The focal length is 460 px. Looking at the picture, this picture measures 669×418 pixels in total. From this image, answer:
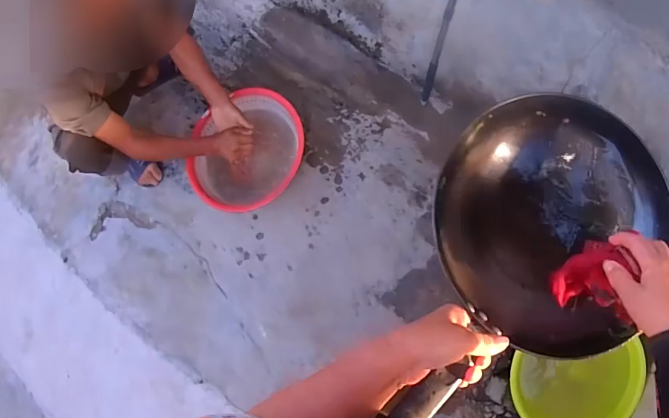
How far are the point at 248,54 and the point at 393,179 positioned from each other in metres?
0.685

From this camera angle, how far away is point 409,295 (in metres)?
1.228

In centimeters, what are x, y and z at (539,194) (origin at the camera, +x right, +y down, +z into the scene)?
(25.0, -1.9, 51.6)

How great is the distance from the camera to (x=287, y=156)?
4.191 ft

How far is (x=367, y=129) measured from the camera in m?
1.371

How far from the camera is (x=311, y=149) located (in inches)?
53.68

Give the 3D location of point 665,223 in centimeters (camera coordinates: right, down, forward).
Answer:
(39.8, 1.4, 44.5)

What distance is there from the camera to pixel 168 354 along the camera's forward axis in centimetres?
130.7

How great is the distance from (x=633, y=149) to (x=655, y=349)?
27.2cm

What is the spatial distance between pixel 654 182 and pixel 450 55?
0.971 m

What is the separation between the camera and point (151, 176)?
137.8 cm

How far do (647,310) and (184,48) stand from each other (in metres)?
1.276

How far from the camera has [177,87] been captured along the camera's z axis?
4.719ft

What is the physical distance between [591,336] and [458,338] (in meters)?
0.176

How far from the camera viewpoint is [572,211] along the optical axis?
0.504 meters

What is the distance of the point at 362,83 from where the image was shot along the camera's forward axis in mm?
1452

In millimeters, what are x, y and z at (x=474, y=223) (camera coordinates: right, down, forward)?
(160, 17, 504)
